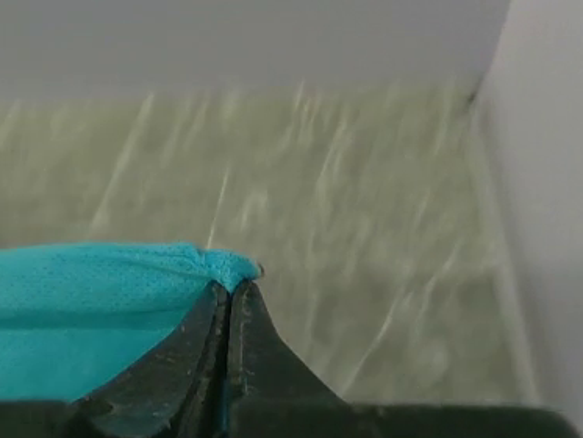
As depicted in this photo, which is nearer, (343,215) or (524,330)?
(524,330)

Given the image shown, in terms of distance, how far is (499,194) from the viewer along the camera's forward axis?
58.6 cm

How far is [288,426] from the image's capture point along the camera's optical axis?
0.109 ft

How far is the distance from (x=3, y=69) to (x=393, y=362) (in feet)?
1.614

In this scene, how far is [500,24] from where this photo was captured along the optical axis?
1.989 feet

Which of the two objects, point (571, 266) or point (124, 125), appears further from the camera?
point (124, 125)

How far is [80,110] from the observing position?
0.657m

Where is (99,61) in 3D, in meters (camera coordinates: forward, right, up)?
(0.630, -0.201, 0.164)

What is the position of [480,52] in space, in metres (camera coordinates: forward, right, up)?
(0.637, 0.192, 0.170)

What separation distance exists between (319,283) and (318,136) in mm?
163

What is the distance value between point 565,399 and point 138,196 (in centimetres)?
41.0

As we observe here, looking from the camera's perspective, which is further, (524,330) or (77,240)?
(77,240)

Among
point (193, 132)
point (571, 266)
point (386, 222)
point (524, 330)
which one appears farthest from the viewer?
point (193, 132)

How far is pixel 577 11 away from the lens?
0.451 meters

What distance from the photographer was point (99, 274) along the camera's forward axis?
6.55 inches

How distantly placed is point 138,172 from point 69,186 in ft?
0.232

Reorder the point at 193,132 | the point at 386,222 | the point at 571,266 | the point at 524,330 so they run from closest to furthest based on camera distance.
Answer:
the point at 571,266
the point at 524,330
the point at 386,222
the point at 193,132

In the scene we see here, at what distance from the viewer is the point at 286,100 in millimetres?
653

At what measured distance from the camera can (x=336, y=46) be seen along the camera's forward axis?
624mm

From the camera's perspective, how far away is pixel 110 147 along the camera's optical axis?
0.630 m

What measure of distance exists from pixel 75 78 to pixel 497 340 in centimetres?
49.2

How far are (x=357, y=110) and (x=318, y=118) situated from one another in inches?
1.63

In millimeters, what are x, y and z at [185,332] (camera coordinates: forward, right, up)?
(108, -19, -20)
